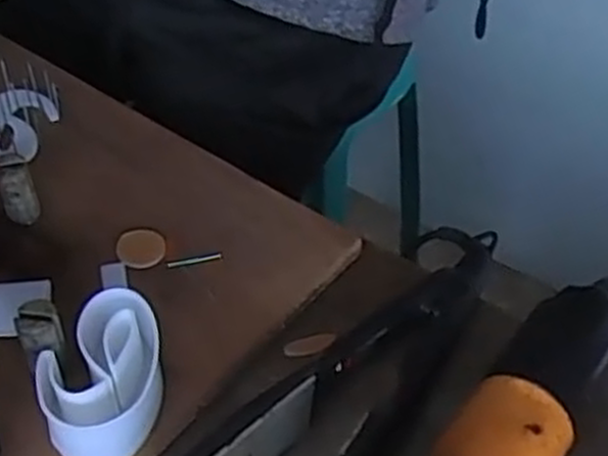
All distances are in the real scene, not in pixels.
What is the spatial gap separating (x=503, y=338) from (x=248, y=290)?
0.165 meters

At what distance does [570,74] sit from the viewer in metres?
1.285

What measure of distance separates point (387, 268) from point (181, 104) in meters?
0.265

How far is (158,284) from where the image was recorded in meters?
0.543

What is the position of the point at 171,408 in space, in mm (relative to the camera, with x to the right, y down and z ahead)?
(-79, 106, 485)

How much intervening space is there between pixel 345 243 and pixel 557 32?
79.9cm

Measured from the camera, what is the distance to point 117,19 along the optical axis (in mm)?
780

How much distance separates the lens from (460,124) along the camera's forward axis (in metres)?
1.296

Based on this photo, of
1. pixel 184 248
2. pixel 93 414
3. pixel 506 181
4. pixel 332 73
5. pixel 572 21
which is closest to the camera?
pixel 93 414

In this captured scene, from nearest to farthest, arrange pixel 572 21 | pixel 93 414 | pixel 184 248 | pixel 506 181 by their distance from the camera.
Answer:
pixel 93 414, pixel 184 248, pixel 572 21, pixel 506 181

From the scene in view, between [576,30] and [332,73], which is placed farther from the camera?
[576,30]

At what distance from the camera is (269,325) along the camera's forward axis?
53.2 cm

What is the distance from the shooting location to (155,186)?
60.4 centimetres

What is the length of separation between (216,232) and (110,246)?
0.075m

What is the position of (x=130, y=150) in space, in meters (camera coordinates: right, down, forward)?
(-0.138, -0.061, 0.637)

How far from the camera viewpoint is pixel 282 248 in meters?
0.571

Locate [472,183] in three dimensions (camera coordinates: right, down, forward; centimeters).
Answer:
(27.6, -7.5, 137.5)

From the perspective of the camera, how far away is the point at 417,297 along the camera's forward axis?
53.4 centimetres

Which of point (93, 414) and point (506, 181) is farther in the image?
point (506, 181)

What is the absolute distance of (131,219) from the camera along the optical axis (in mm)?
576

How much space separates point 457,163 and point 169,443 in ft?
3.113

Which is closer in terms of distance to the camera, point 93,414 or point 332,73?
point 93,414

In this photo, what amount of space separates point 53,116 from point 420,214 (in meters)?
0.830
